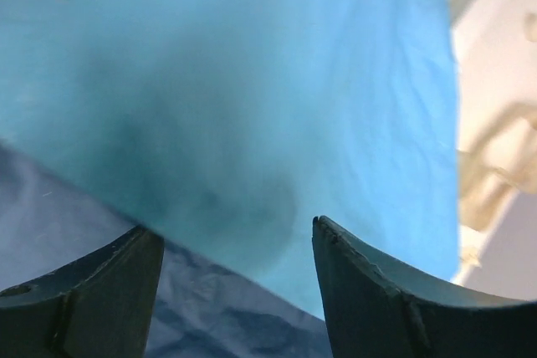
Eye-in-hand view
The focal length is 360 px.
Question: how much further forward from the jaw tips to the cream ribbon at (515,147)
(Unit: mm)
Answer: 208 mm

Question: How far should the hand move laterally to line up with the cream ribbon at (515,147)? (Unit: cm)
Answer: 31.6 cm right

